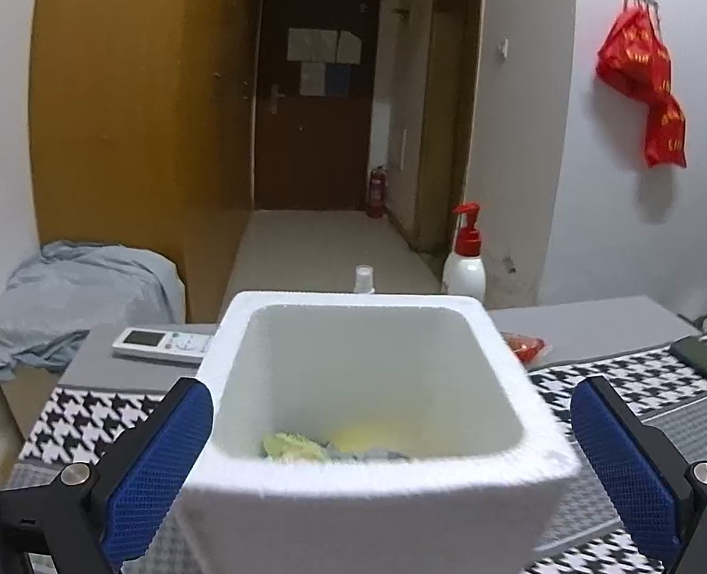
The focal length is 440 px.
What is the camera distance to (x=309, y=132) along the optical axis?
12.258ft

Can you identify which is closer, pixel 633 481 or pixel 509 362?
pixel 633 481

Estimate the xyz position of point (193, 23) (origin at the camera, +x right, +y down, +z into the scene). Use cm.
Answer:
(-56.5, -87.3, 122.3)

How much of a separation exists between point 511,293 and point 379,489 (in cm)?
174.0

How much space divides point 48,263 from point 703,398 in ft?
5.654

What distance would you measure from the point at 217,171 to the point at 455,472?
208.0 centimetres

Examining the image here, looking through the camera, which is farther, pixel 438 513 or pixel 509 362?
pixel 509 362

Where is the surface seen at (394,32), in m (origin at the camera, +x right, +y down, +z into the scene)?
(0.332, -2.260, 3.425)

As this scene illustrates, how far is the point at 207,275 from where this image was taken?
6.216 ft

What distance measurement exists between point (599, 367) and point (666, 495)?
0.517 m

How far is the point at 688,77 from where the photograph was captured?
1253 millimetres

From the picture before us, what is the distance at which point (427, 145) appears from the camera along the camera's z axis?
2.813 m

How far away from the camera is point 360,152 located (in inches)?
152.11

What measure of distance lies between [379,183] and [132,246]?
2.757 metres

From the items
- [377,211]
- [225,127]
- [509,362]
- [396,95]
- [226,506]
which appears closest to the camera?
[226,506]

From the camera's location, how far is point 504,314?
2.099ft

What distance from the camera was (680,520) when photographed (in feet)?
0.179

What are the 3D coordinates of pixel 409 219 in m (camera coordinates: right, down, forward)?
(0.412, -0.496, 3.203)

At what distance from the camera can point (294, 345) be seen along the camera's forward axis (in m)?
0.305

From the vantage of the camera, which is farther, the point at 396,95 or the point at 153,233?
the point at 396,95

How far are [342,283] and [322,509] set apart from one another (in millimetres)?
2431

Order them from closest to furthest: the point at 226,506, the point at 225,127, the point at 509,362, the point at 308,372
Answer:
the point at 226,506 < the point at 509,362 < the point at 308,372 < the point at 225,127

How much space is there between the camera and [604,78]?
47.26 inches
